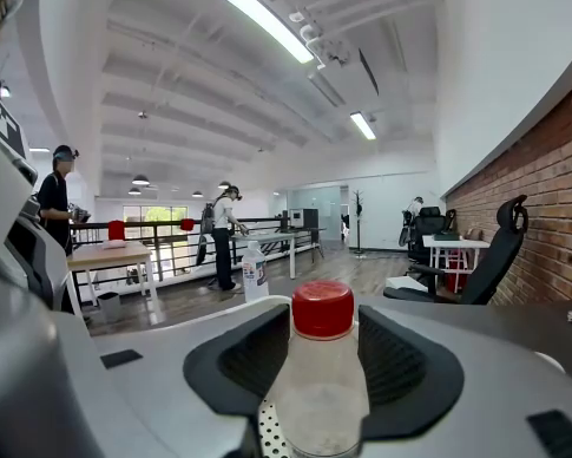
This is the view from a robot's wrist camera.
Distance of point (304, 183) from the lens?
A) 5.6 ft
B) 10.4 ft
C) 19.3 ft
C)
Distance of point (331, 321) from the lens?
A) 0.5 ft
B) 0.3 ft
C) 0.9 ft
D) 1.8 ft
B)
Distance of point (462, 276) from the lens?
A) 2.5 ft
B) 18.9 ft
C) 4.9 ft
D) 9.6 ft
C)
Distance of point (177, 112) from the lens?
A) 12.4 ft
B) 21.4 ft
A)
Distance of point (234, 148) from the lens?
A) 30.7 ft
B) 11.0 ft
C) 18.4 ft
C)
Distance of point (331, 92) from the lens?
A) 14.5 ft
B) 4.7 ft
C) 10.0 ft
D) 6.9 ft
D)
